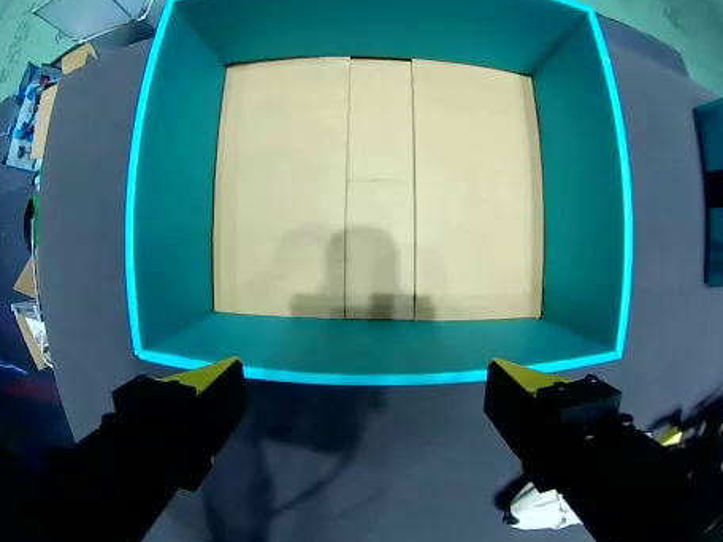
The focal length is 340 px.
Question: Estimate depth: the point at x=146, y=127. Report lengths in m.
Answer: 0.198 m.

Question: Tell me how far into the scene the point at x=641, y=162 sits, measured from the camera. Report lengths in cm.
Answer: 31.5 cm.

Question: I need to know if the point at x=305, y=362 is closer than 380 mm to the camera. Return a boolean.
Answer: True

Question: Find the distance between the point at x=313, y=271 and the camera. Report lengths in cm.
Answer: 33.5 cm.

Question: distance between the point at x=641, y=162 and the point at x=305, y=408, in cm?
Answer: 52.9 cm.

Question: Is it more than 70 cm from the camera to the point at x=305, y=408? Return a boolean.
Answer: False

